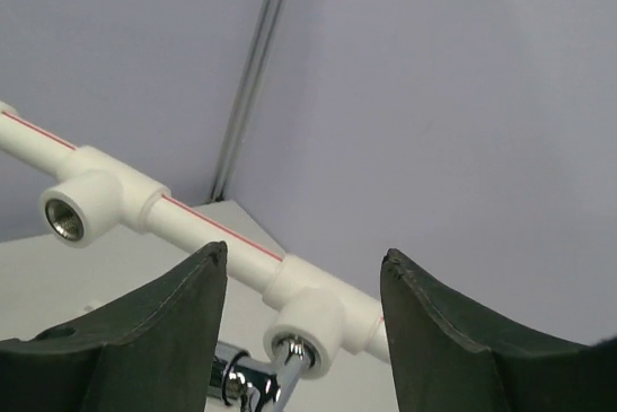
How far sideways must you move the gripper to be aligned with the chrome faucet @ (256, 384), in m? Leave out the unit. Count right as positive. -0.021
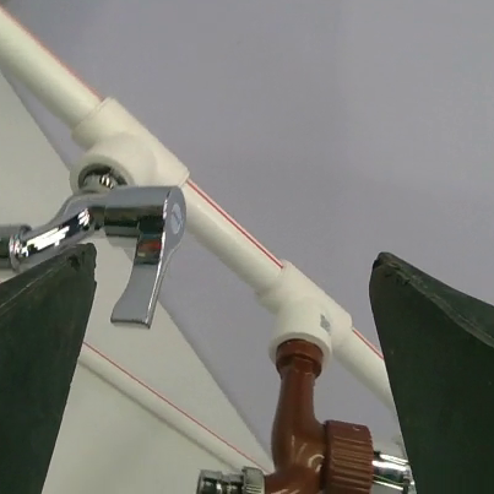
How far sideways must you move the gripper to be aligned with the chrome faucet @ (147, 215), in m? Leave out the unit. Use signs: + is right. -0.037
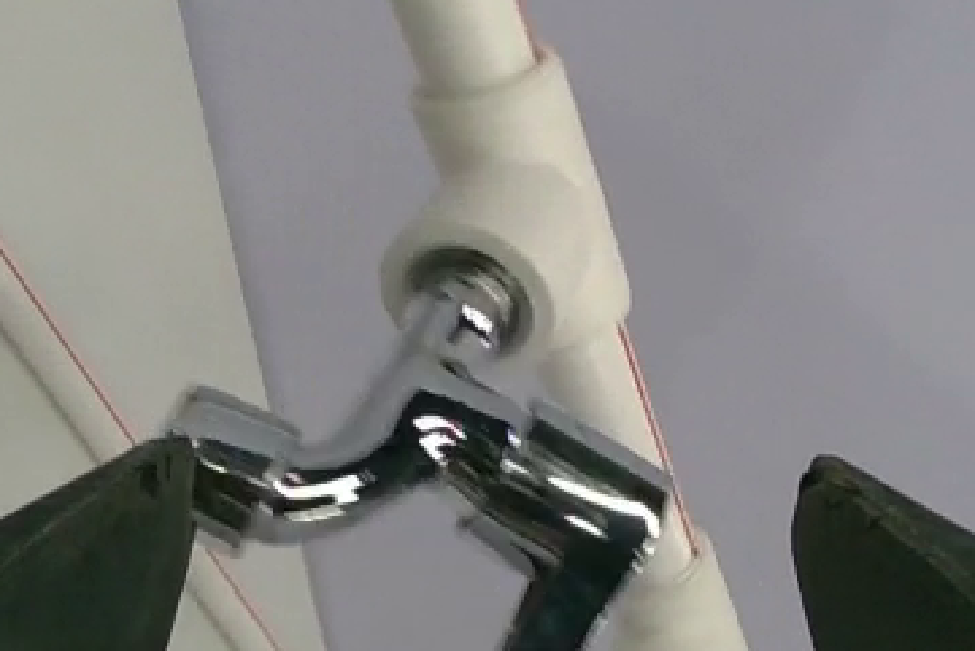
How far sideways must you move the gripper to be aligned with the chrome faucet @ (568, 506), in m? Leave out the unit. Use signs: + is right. 0.014
